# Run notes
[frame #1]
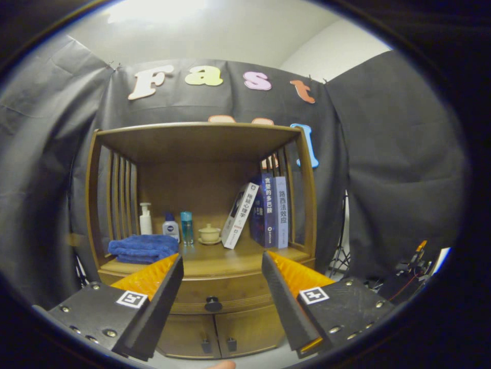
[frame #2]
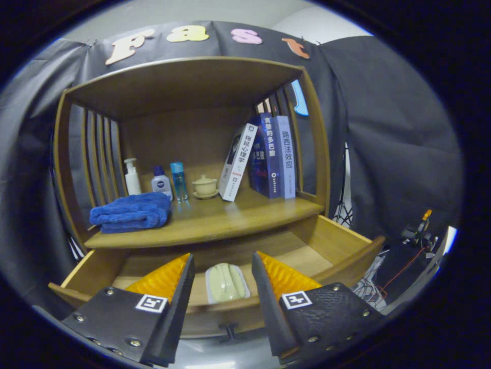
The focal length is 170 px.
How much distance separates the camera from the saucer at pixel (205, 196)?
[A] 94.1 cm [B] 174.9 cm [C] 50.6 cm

[C]

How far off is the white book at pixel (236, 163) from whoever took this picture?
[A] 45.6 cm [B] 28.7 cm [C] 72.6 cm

[A]

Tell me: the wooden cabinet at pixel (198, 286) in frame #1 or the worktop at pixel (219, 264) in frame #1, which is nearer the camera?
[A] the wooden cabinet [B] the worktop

[A]

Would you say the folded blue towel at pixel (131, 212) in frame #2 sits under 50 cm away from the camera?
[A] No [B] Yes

[B]

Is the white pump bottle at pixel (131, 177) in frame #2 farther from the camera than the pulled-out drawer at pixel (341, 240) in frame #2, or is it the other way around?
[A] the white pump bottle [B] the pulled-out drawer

[A]

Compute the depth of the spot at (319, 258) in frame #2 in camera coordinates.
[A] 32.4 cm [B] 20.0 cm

[A]

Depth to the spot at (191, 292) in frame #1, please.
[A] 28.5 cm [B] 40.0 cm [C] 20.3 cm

[A]

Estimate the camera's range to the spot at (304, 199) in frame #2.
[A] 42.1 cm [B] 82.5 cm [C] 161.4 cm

[A]

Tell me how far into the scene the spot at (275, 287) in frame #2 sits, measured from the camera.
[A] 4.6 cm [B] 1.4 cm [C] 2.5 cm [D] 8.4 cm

[D]

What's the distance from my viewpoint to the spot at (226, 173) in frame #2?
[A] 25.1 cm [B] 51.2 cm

[B]

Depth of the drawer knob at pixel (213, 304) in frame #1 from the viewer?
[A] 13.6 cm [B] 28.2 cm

[B]

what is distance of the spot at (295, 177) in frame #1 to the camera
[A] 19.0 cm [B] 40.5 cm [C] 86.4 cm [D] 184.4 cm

[C]

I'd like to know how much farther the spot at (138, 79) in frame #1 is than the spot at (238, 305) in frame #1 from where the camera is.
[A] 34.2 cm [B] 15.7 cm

[A]

